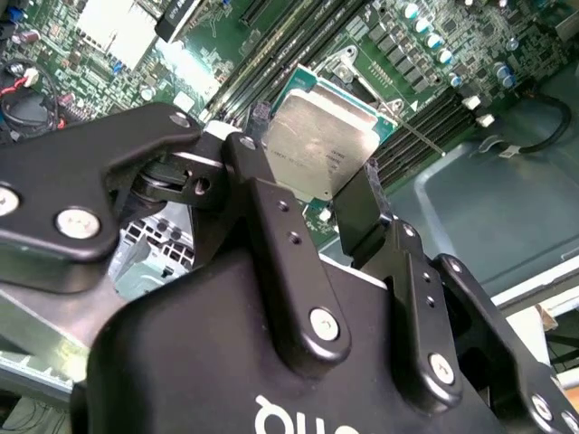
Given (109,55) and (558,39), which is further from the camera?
(109,55)

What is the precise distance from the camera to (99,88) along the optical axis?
27.8cm

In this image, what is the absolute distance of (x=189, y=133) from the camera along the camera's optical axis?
0.337 feet

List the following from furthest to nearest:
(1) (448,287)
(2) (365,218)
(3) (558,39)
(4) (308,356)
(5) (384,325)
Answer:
(3) (558,39), (2) (365,218), (1) (448,287), (5) (384,325), (4) (308,356)

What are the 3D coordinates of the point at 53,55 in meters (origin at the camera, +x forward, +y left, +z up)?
(0.264, 0.174, 0.120)

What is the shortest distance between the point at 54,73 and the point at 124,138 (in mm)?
251

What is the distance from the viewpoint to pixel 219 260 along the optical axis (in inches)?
3.08

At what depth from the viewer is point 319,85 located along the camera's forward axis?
13.1 centimetres

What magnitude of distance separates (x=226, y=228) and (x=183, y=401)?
54 mm

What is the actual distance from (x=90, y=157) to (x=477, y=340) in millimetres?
114

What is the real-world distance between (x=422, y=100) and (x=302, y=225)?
23.0 centimetres

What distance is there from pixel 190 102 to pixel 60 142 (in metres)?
0.225

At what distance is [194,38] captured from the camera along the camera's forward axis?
0.254 m

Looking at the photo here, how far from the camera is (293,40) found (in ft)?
0.821

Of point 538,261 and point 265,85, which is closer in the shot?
point 538,261

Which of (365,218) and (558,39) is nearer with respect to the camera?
(365,218)

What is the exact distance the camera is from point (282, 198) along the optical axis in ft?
0.304

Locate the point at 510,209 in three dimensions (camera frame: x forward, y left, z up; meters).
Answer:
(0.226, -0.142, 0.004)

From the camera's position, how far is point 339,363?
0.211 ft

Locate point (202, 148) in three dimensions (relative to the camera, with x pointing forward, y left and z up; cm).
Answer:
(11.0, 2.6, 2.1)

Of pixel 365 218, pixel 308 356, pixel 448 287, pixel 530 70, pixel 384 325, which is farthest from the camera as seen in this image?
pixel 530 70

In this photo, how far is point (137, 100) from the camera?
0.932ft

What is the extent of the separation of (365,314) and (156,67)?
0.254m
